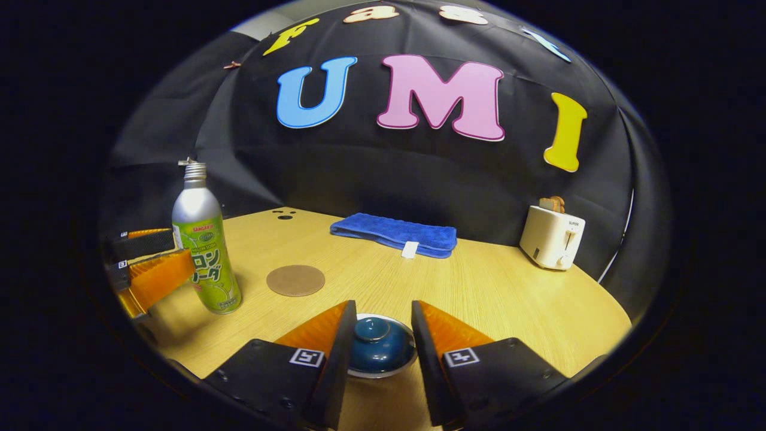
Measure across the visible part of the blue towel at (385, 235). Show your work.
Actual size ≈ 36.3 cm
Edge pixels: (329, 227), (455, 247)
Size in the image = sqrt((455 - 329)^2 + (247 - 227)^2) = 128 px
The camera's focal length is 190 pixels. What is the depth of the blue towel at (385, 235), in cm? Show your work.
Distance from the camera = focal length * actual size / size in the image = 190 * 36.3 / 128 = 53.9 cm
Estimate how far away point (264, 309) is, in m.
0.188
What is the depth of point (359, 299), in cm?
25.6
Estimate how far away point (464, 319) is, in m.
0.217
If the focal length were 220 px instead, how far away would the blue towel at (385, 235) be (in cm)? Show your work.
Distance from the camera = focal length * actual size / size in the image = 220 * 36.3 / 128 = 62.4 cm
